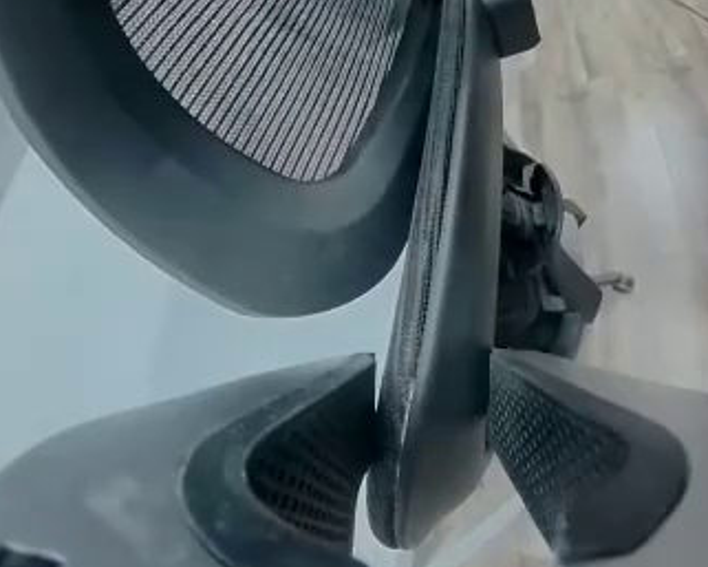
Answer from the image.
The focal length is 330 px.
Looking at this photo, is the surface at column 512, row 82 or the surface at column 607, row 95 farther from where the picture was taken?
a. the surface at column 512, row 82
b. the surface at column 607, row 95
a

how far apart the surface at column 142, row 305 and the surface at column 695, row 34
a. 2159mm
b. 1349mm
a

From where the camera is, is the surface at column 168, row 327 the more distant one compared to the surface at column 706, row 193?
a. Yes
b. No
a

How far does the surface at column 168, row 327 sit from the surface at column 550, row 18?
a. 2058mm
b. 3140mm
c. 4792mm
a

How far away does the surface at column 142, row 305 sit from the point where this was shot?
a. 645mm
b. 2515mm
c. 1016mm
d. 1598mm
c

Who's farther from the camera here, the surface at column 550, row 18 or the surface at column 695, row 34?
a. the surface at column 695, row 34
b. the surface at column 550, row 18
b

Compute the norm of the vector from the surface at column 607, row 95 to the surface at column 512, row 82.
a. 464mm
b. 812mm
a

